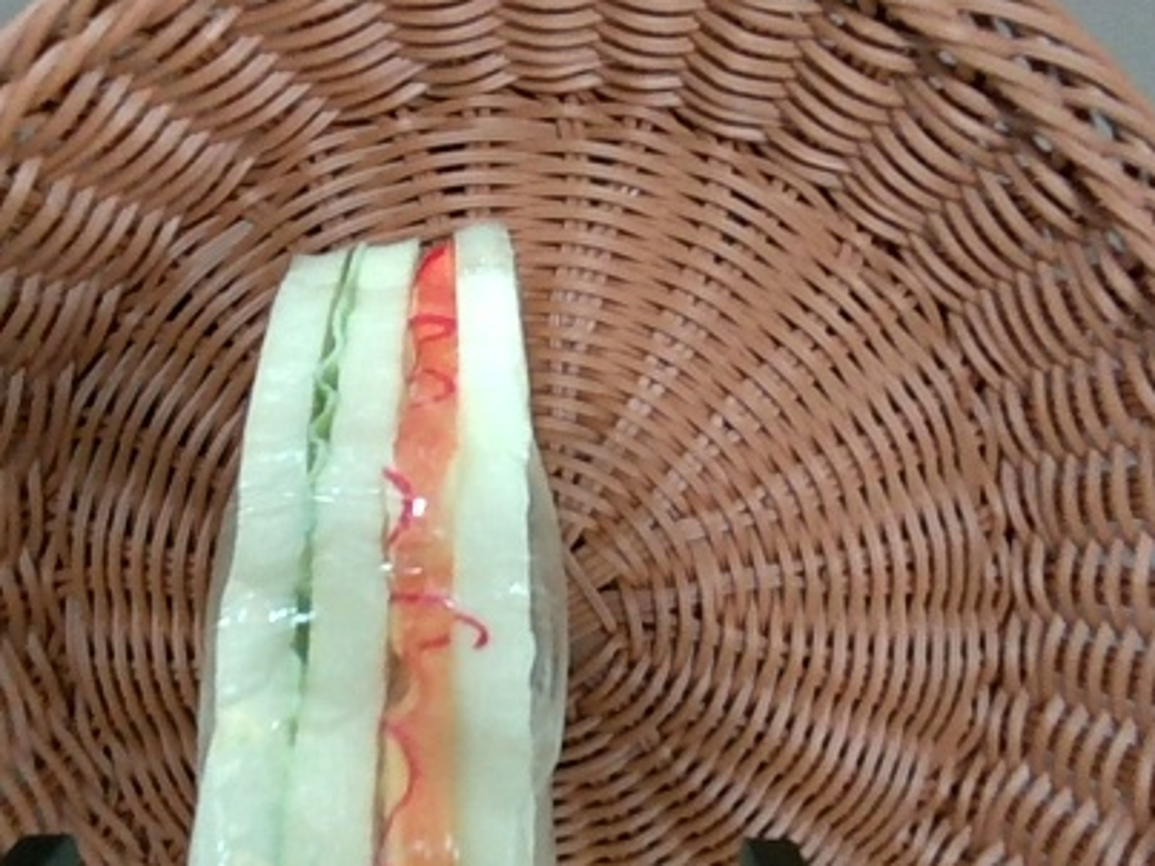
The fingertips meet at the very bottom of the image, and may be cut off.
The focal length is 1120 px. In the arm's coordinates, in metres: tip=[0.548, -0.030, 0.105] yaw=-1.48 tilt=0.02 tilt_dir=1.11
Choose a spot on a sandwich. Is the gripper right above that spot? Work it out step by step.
Sandwich: at (382, 715)
Going straight down, the gripper lands at: (418, 855)
Gap right in the image ≈ -0.004 m
Gap up in the image ≈ 0.021 m
Image right, in the arm's axes = (cos(yaw), sin(yaw)) = (cos(-1.48), sin(-1.48)) = (0.091, -0.996)
Image up, in the arm's axes = (-sin(yaw), cos(yaw)) = (0.996, 0.091)
Move = gap right * image right + gap up * image up = -0.004 * (0.091, -0.996) + 0.021 * (0.996, 0.091) = (0.021, 0.006) m
Target = tip + move = (0.548, -0.030) + (0.021, 0.006) = (0.569, -0.024) m
Distance to move = sqrt(0.021^2 + 0.006^2) = 0.022 m
Lined up (within 0.02 m)? 0.022 >= 0.02, so no
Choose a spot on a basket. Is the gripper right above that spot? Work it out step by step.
Basket: at (921, 457)
Going straight down, the gripper lands at: (418, 855)
Gap right in the image ≈ 0.105 m
Gap up in the image ≈ 0.048 m
Image right, in the arm's axes = (cos(yaw), sin(yaw)) = (cos(-1.48), sin(-1.48)) = (0.091, -0.996)
Image up, in the arm's axes = (-sin(yaw), cos(yaw)) = (0.996, 0.091)
Move = gap right * image right + gap up * image up = 0.105 * (0.091, -0.996) + 0.048 * (0.996, 0.091) = (0.057, -0.100) m
Target = tip + move = (0.548, -0.030) + (0.057, -0.100) = (0.605, -0.130) m
Distance to move = sqrt(0.057^2 + (-0.100)^2) = 0.115 m
Lined up (within 0.02 m)? 0.115 >= 0.02, so no
